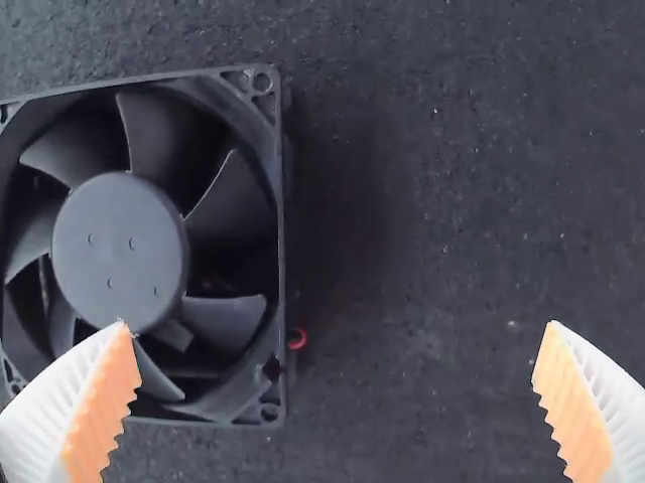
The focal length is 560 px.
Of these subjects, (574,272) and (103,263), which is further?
(574,272)

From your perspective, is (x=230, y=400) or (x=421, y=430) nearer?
(x=230, y=400)

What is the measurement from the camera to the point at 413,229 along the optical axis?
0.542ft

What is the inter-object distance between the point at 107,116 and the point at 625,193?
0.165 metres

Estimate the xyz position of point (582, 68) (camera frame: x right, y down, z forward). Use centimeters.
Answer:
(8.2, -6.0, 15.4)

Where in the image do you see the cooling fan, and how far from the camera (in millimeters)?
(142,253), 135 millimeters

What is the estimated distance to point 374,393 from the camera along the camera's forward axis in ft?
0.573

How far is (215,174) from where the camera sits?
0.144 metres

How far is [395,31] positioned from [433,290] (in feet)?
0.264

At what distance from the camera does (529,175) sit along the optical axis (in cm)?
16.1

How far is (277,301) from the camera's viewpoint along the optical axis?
144mm

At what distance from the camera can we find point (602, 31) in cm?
15.2

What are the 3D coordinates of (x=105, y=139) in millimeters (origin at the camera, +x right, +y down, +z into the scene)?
(-63, -32, 141)

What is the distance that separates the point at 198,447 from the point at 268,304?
7.2cm

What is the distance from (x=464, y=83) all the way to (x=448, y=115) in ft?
0.038

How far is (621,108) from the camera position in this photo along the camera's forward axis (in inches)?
6.13

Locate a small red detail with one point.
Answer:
[294, 339]

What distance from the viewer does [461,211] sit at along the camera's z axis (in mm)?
164
